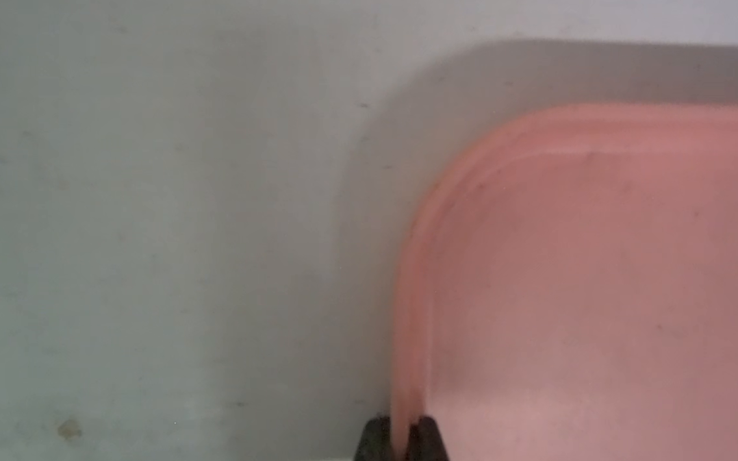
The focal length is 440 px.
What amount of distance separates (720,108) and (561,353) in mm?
58

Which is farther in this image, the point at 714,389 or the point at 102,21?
the point at 714,389

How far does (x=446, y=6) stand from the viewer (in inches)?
2.95

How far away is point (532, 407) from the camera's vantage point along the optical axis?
0.327 ft

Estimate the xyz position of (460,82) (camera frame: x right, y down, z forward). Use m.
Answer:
(0.017, -0.026, 0.079)

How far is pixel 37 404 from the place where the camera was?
95 mm

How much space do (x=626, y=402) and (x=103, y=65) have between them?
0.125 metres

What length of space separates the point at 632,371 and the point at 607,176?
0.143 ft

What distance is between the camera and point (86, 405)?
0.096 meters

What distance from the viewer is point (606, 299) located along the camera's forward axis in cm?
9.2

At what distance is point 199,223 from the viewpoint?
3.39 inches

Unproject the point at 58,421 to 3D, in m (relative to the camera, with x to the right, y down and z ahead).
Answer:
(-0.061, 0.035, 0.096)

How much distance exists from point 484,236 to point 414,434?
3.9cm

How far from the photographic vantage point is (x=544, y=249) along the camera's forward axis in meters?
0.089

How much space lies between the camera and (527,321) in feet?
0.308

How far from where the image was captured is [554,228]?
0.286 feet

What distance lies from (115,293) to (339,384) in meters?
0.047

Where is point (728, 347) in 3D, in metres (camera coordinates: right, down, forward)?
(0.082, 0.025, 0.095)

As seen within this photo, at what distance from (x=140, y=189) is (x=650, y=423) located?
119 mm
